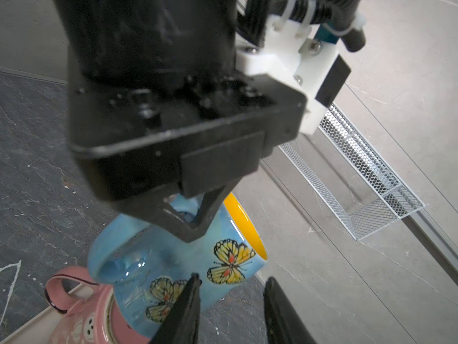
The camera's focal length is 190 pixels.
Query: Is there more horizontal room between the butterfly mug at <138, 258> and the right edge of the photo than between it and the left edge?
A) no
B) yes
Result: B
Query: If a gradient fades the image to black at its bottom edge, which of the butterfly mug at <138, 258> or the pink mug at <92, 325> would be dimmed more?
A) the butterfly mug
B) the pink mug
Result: B
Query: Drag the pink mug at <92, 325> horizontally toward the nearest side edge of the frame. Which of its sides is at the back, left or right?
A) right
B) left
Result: A
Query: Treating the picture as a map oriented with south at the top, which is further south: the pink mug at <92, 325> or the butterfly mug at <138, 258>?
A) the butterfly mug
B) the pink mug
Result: A
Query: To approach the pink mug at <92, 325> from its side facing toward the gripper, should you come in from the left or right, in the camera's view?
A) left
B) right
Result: B
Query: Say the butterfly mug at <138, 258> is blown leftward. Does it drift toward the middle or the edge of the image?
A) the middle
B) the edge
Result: B
